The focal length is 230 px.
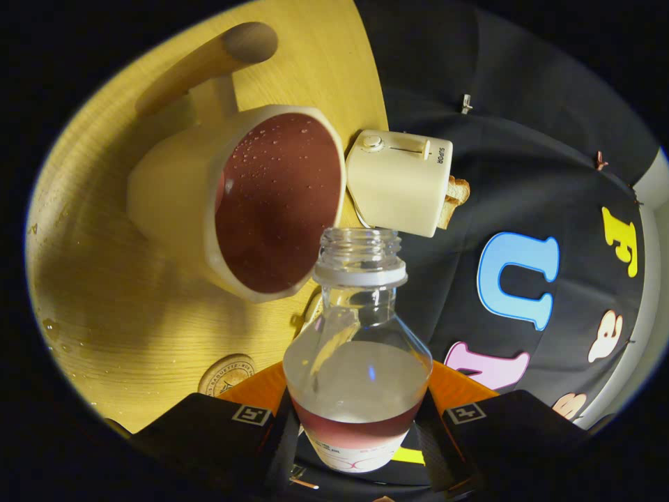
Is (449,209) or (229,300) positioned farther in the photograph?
(449,209)

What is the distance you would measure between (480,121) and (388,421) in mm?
1083

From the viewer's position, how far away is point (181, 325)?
16.0 centimetres

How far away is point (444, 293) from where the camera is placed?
57.9 centimetres

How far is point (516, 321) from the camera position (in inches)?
18.73

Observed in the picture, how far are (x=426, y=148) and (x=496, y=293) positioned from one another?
1.678ft

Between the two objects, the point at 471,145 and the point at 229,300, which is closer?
the point at 229,300

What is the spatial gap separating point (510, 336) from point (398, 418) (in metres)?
0.65

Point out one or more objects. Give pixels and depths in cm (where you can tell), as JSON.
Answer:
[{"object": "cream cup", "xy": [187, 187]}, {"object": "light wooden table", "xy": [118, 293]}, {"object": "bread slice", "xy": [455, 195], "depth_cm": 35.2}, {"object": "wooden handle", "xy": [208, 63]}, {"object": "clear plastic bottle", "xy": [358, 348]}, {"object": "cream toaster", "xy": [400, 180], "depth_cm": 31.6}]

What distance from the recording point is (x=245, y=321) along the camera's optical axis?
234mm

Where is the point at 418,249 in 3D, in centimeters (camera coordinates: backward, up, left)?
(-64.0, 0.5, -24.6)

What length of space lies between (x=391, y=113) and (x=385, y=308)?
40.81 inches

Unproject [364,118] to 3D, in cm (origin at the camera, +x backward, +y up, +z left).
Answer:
(-38.3, 30.4, -5.2)

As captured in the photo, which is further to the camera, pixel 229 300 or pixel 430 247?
pixel 430 247

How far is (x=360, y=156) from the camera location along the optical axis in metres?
0.34

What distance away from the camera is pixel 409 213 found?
387 millimetres

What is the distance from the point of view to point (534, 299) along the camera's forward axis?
0.47m

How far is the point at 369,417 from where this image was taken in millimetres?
66
